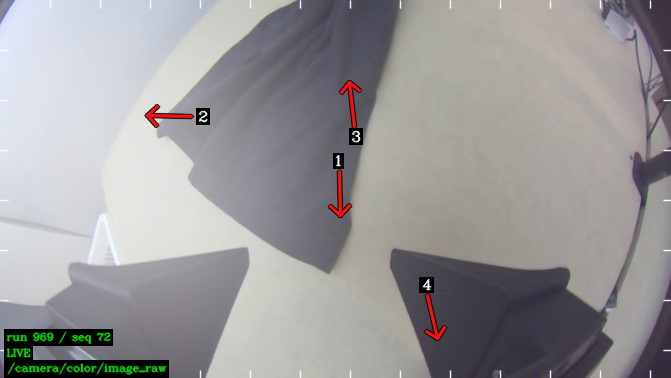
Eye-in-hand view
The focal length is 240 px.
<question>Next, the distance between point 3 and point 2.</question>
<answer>0.370 metres</answer>
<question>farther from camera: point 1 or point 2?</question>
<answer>point 2</answer>
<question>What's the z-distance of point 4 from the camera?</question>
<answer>0.065 metres</answer>
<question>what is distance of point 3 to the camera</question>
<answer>0.209 metres</answer>
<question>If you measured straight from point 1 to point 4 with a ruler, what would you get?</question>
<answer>0.134 metres</answer>
